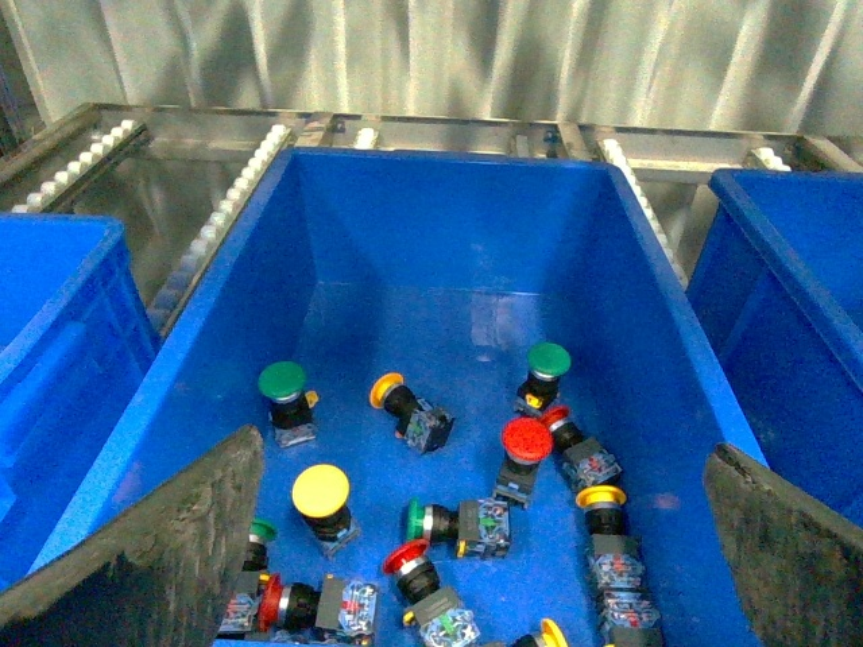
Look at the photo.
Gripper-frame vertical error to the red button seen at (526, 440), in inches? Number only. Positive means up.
-7.8

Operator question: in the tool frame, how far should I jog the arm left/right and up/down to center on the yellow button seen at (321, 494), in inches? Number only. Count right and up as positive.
(-3.3, -8.1)

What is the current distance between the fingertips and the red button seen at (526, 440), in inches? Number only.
12.1

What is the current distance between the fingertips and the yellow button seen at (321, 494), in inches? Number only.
11.3

